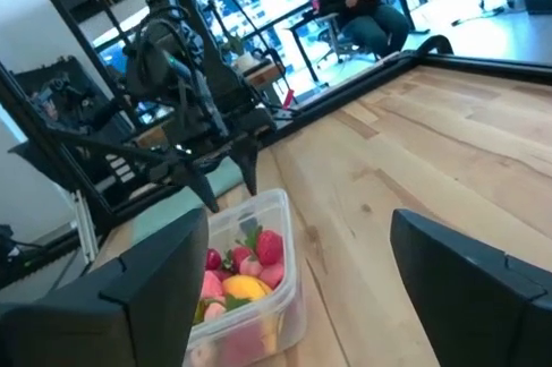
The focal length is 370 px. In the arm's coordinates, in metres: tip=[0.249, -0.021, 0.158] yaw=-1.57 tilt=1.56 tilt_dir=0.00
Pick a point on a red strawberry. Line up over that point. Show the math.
Red strawberry: at (270, 242)
Going straight down, the gripper lands: below the image
Error right in the image ≈ -0.079 m
Error up in the image ≈ 0.213 m
Image right, in the arm's axes = (cos(yaw), sin(yaw)) = (cos(-1.57), sin(-1.57)) = (0.001, -1.000)
Image up, in the arm's axes = (-sin(yaw), cos(yaw)) = (1.000, 0.001)
Move = error right × image right + error up × image up = -0.079 × (0.001, -1.000) + 0.213 × (1.000, 0.001) = (0.213, 0.079) m
New position = tip + move = (0.249, -0.021) + (0.213, 0.079) = (0.462, 0.058) m
Distance to move = √(0.213² + 0.079²) = 0.227 m
Lined up before moving (within 0.02 m)? 0.227 ≥ 0.02, so no
